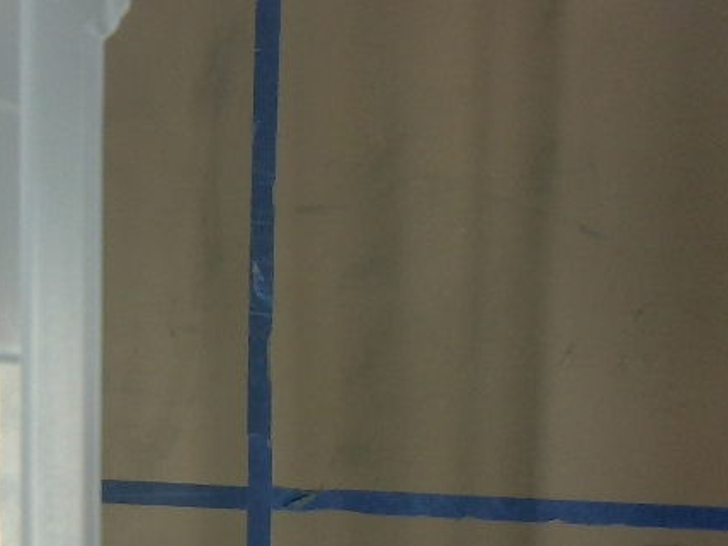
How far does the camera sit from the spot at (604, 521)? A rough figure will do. 33 cm
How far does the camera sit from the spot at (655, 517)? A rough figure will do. 33 cm
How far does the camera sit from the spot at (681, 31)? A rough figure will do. 32 cm
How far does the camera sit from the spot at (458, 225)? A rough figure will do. 32 cm
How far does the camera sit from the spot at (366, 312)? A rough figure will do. 33 cm
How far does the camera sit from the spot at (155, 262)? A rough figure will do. 32 cm
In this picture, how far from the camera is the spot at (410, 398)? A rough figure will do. 33 cm
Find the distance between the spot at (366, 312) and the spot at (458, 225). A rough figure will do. 5 cm
